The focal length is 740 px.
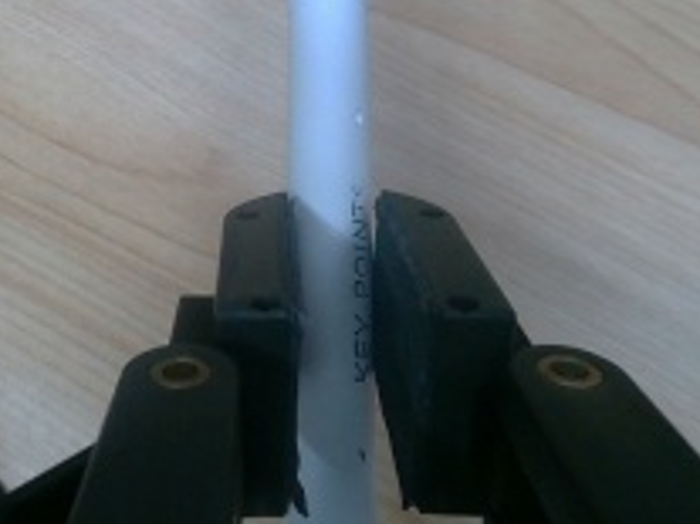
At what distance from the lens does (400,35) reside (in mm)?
153

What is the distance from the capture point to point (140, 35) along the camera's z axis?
0.152m

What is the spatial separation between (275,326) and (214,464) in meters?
0.019

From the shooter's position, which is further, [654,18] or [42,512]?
[654,18]

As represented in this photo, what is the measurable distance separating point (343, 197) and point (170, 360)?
34 millimetres

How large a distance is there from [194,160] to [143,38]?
3.0cm

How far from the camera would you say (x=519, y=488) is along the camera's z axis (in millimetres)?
73

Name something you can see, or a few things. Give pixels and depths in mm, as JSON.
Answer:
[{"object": "white pen", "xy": [329, 76], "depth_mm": 97}]

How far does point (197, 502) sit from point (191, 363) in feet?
0.064

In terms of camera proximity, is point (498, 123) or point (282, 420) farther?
point (498, 123)

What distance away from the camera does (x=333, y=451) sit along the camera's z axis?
0.301 ft

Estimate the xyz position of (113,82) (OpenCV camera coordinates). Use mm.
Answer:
(-50, -38, 149)

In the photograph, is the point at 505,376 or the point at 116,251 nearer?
the point at 505,376

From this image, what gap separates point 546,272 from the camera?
145 mm

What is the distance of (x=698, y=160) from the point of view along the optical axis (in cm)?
15.0

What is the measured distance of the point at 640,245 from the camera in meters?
0.147

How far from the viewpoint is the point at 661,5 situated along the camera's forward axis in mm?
157

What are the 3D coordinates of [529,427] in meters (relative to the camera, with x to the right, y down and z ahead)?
(0.016, 0.015, 0.069)
